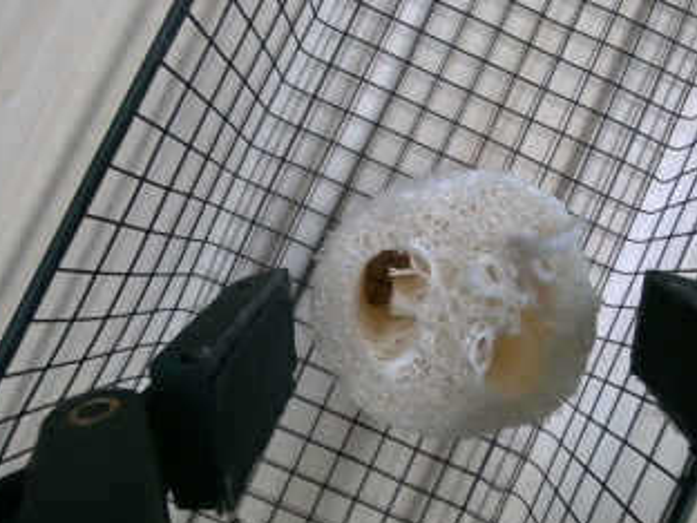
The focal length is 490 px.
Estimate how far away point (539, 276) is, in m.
0.097
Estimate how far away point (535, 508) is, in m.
0.181
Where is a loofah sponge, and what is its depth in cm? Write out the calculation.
Location: (456, 305)
Edges: (316, 336), (587, 277)
Apparent size = √((587 − 316)² + (336 − 277)²) = 277 px
Physical size ≈ 5.7 cm
Distance from the camera = focal length × physical size / apparent size = 490 × 5.7 / 277 = 10.1 cm
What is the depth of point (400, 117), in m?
0.182
